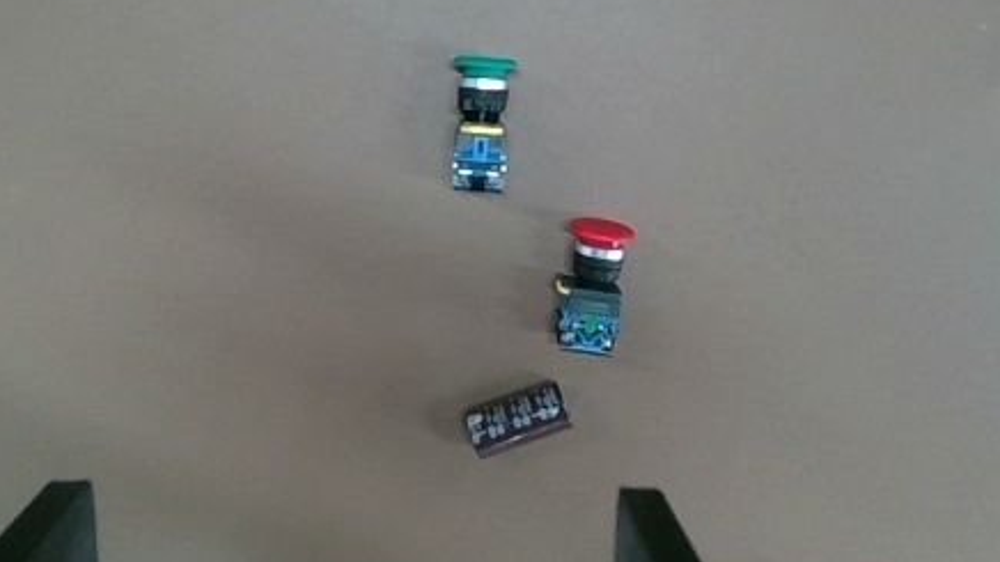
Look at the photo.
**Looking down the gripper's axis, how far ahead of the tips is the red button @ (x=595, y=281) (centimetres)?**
about 36.7 centimetres

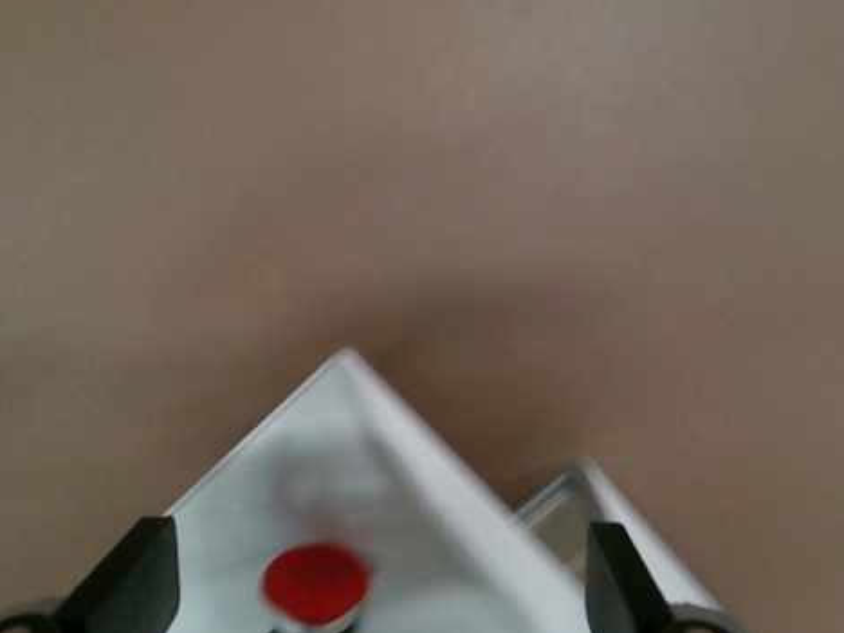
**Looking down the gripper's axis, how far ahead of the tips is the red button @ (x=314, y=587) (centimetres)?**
about 8.1 centimetres

